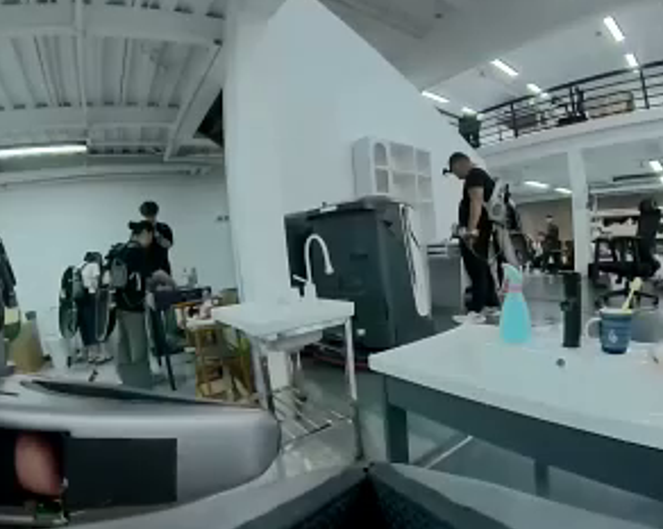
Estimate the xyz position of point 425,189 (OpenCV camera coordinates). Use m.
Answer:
(1.082, -0.887, 3.856)

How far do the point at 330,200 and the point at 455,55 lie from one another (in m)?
5.310

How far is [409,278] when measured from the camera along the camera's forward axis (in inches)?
84.30

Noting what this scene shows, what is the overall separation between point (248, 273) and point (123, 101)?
276.7 cm

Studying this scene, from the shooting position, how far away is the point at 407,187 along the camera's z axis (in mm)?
3669

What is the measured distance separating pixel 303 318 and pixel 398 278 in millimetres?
835

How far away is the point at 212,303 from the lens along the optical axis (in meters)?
2.363

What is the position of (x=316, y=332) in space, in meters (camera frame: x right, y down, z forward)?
(-0.069, 0.306, 1.523)

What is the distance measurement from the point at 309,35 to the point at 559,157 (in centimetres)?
475.3

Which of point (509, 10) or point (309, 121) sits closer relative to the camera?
point (309, 121)

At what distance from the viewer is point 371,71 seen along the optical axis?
145.03 inches

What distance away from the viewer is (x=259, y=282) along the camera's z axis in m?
2.044

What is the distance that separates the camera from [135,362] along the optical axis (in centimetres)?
269.7

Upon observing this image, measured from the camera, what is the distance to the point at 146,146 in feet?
14.651

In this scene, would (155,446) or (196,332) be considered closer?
(155,446)

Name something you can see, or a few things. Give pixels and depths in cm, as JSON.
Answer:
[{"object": "slim dark bottle", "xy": [575, 309], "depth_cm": 65.5}, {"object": "small turquoise plastic spray bottle", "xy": [514, 314], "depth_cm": 76.8}]

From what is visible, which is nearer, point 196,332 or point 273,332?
point 273,332

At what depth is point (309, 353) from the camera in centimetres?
235.8
